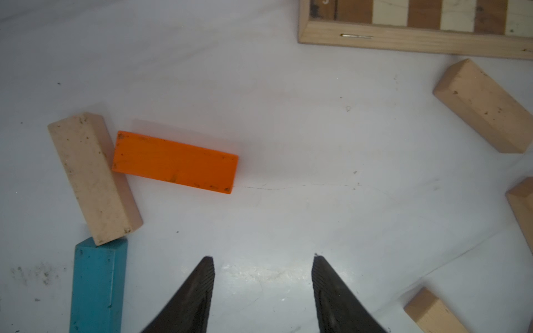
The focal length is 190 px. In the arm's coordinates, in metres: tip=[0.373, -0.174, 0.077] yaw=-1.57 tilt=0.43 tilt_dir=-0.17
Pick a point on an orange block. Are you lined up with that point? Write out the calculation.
Orange block: pixel (147, 156)
Where the gripper would land: (258, 221)
Error right in the image ≈ -0.083 m
Error up in the image ≈ 0.053 m
Image right, in the arm's axes = (cos(yaw), sin(yaw)) = (cos(-1.57), sin(-1.57)) = (0.001, -1.000)
Image up, in the arm's axes = (-sin(yaw), cos(yaw)) = (1.000, 0.001)
Move = error right * image right + error up * image up = -0.083 * (0.001, -1.000) + 0.053 * (1.000, 0.001) = (0.053, 0.083) m
Goal = tip + move = (0.373, -0.174) + (0.053, 0.083) = (0.426, -0.091) m
Distance to move = sqrt(0.053^2 + 0.083^2) = 0.098 m
Lined up (within 0.02 m)? 0.098 >= 0.02, so no
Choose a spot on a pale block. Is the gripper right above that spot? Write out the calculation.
Pale block: pixel (426, 309)
Where the gripper would land: (258, 221)
Error right in the image ≈ 0.146 m
Error up in the image ≈ -0.073 m
Image right, in the arm's axes = (cos(yaw), sin(yaw)) = (cos(-1.57), sin(-1.57)) = (0.001, -1.000)
Image up, in the arm's axes = (-sin(yaw), cos(yaw)) = (1.000, 0.001)
Move = error right * image right + error up * image up = 0.146 * (0.001, -1.000) + (-0.073) * (1.000, 0.001) = (-0.073, -0.146) m
Goal = tip + move = (0.373, -0.174) + (-0.073, -0.146) = (0.300, -0.320) m
Distance to move = sqrt((-0.073)^2 + (-0.146)^2) = 0.163 m
Lined up (within 0.02 m)? 0.163 >= 0.02, so no
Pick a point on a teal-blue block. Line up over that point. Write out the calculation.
Teal-blue block: pixel (98, 261)
Where the gripper would land: (258, 221)
Error right in the image ≈ -0.121 m
Error up in the image ≈ -0.021 m
Image right, in the arm's axes = (cos(yaw), sin(yaw)) = (cos(-1.57), sin(-1.57)) = (0.001, -1.000)
Image up, in the arm's axes = (-sin(yaw), cos(yaw)) = (1.000, 0.001)
Move = error right * image right + error up * image up = -0.121 * (0.001, -1.000) + (-0.021) * (1.000, 0.001) = (-0.021, 0.121) m
Goal = tip + move = (0.373, -0.174) + (-0.021, 0.121) = (0.352, -0.053) m
Distance to move = sqrt((-0.021)^2 + 0.121^2) = 0.123 m
Lined up before moving (within 0.02 m)? 0.123 >= 0.02, so no
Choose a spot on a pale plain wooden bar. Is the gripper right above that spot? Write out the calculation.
Pale plain wooden bar: pixel (80, 135)
Where the gripper would land: (258, 221)
Error right in the image ≈ -0.128 m
Error up in the image ≈ 0.067 m
Image right, in the arm's axes = (cos(yaw), sin(yaw)) = (cos(-1.57), sin(-1.57)) = (0.001, -1.000)
Image up, in the arm's axes = (-sin(yaw), cos(yaw)) = (1.000, 0.001)
Move = error right * image right + error up * image up = -0.128 * (0.001, -1.000) + 0.067 * (1.000, 0.001) = (0.067, 0.128) m
Goal = tip + move = (0.373, -0.174) + (0.067, 0.128) = (0.440, -0.046) m
Distance to move = sqrt(0.067^2 + 0.128^2) = 0.144 m
Lined up (within 0.02 m)? 0.144 >= 0.02, so no
